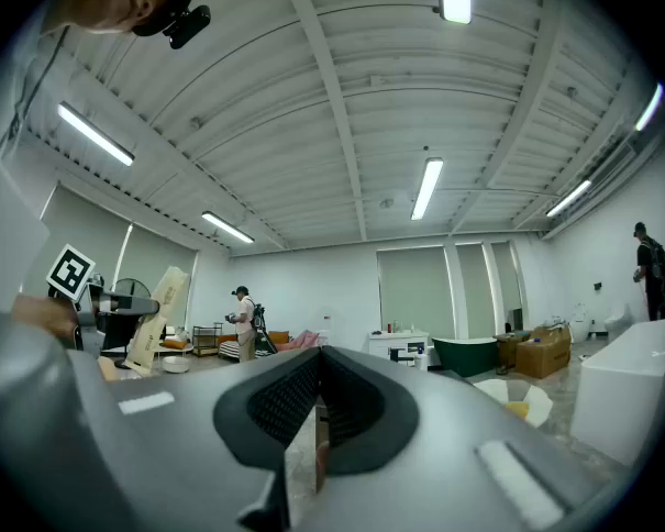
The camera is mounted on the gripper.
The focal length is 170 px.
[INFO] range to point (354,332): 3.064 m
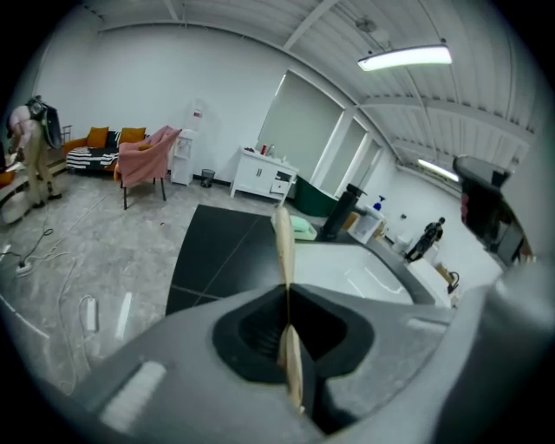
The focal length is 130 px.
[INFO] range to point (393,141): 2.616 m
